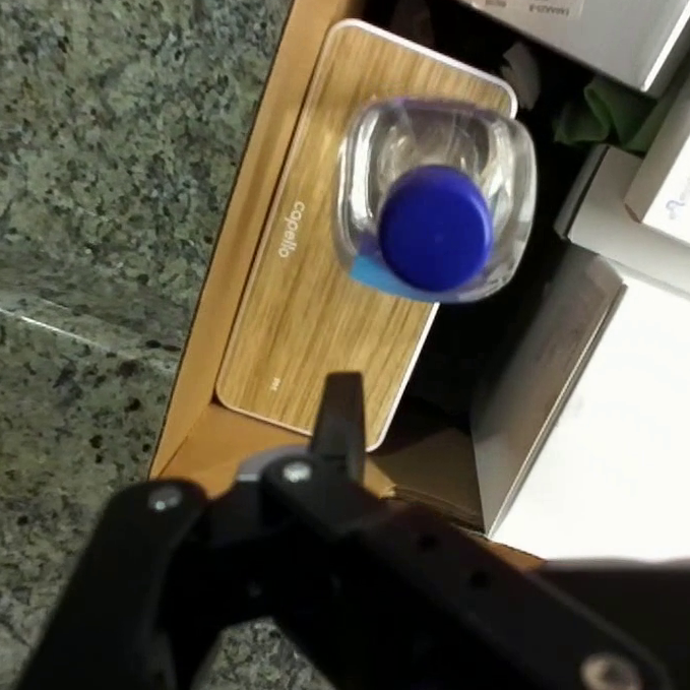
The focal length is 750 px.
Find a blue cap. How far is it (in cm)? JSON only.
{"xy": [433, 230], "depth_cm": 18.5}
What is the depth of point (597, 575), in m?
0.095
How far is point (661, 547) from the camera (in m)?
0.358
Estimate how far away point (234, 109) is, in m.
0.510
